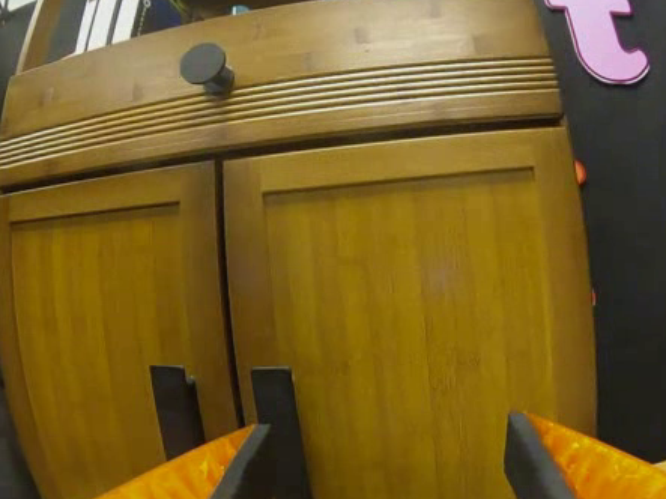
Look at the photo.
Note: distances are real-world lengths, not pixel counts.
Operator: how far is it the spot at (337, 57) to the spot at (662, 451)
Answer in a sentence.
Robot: The actual distance between the spot at (337, 57) and the spot at (662, 451) is close to 933 millimeters.
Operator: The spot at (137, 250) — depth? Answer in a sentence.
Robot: In camera coordinates, the spot at (137, 250) has a depth of 394 millimeters.
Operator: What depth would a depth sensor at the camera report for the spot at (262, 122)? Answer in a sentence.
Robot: Relative to the camera, the spot at (262, 122) sits at a depth of 380 millimeters.
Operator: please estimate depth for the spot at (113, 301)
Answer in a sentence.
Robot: The spot at (113, 301) has a depth from the camera of 396 millimeters.
